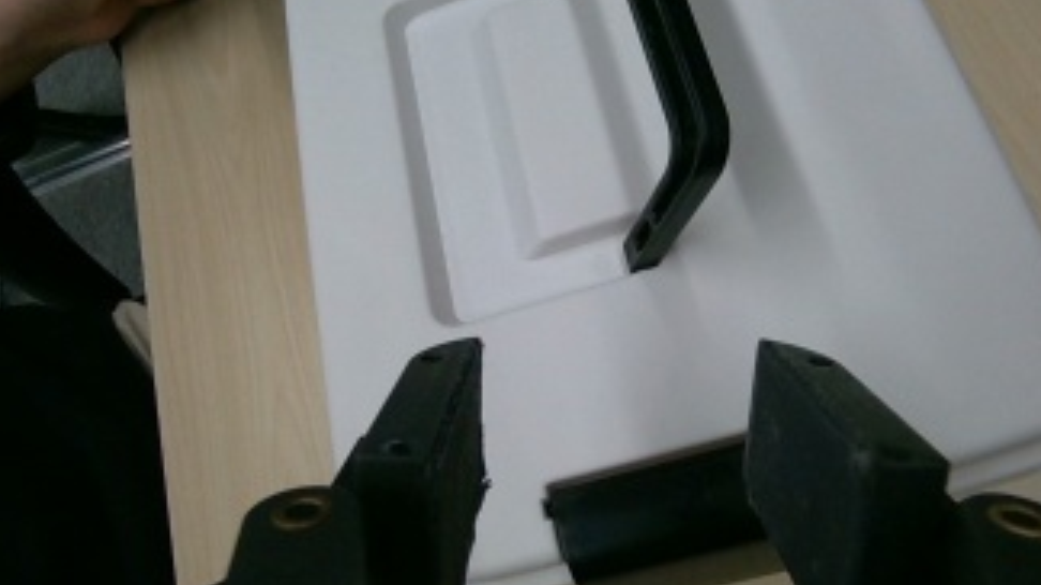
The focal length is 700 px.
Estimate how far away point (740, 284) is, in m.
0.162
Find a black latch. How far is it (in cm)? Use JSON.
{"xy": [657, 525], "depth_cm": 15.2}
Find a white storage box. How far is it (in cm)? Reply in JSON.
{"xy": [869, 245], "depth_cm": 15.9}
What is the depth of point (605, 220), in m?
0.177
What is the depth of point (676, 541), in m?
0.152
